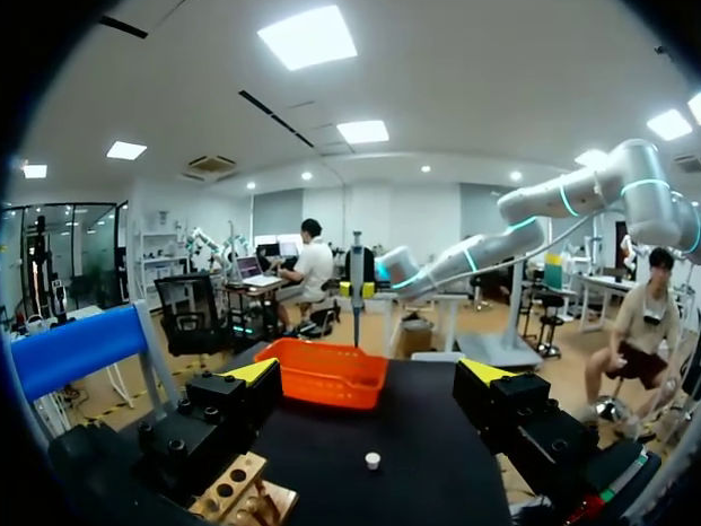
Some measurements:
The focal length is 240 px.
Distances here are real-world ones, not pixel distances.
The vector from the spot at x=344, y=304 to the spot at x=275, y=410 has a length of 10.9 feet.
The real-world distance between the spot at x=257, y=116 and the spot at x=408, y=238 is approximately 12.9 feet.
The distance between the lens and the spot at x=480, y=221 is 15.7 feet.
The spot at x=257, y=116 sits 7.5 feet from the camera.
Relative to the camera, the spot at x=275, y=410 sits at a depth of 1.4 feet.
